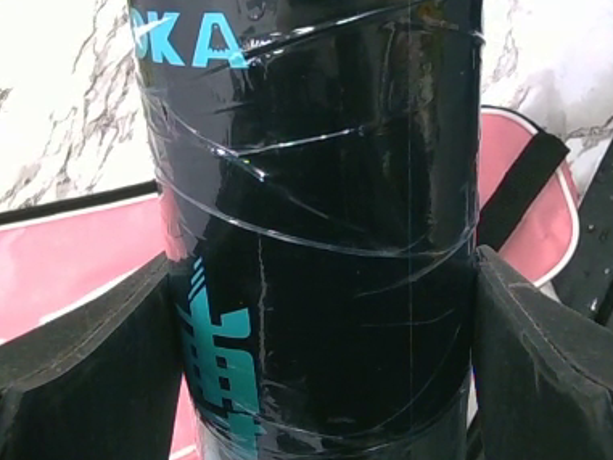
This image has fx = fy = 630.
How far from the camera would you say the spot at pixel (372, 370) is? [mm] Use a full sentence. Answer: The estimated depth of the spot at pixel (372, 370) from the camera is 112 millimetres.
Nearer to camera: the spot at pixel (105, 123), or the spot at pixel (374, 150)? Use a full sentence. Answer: Measured from the camera, the closer of the spot at pixel (105, 123) and the spot at pixel (374, 150) is the spot at pixel (374, 150).
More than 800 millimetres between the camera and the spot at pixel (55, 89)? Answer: No
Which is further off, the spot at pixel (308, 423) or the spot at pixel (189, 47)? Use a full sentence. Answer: Of the spot at pixel (308, 423) and the spot at pixel (189, 47), the more distant from the viewpoint is the spot at pixel (308, 423).
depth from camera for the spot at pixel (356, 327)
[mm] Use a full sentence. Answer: Looking through the camera, the spot at pixel (356, 327) is about 108 millimetres away.
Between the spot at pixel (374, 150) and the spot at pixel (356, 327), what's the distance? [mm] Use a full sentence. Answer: The actual distance between the spot at pixel (374, 150) and the spot at pixel (356, 327) is close to 31 millimetres.
